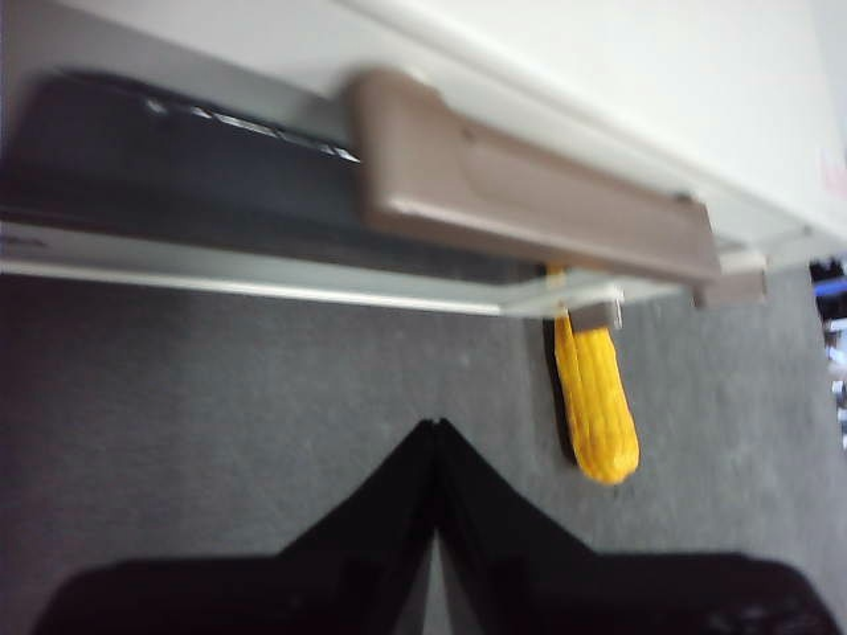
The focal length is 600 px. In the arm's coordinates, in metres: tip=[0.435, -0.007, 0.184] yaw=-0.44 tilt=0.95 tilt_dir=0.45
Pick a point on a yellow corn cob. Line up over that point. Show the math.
Yellow corn cob: pixel (601, 423)
Where the gripper would land: (163, 494)
Error right in the picture ≈ 0.269 m
Error up in the picture ≈ 0.050 m
Picture right, in the arm's axes = (cos(yaw), sin(yaw)) = (cos(-0.44), sin(-0.44)) = (0.905, -0.426)
Picture up, in the arm's axes = (-sin(yaw), cos(yaw)) = (0.426, 0.905)
Move = error right × picture right + error up × picture up = 0.269 × (0.905, -0.426) + 0.050 × (0.426, 0.905) = (0.265, -0.069) m
Target = tip + move = (0.435, -0.007) + (0.265, -0.069) = (0.700, -0.076) m
Length of the move = √(0.265² + (-0.069)²) = 0.274 m
Already lined up (within 0.02 m)? 0.274 ≥ 0.02, so no
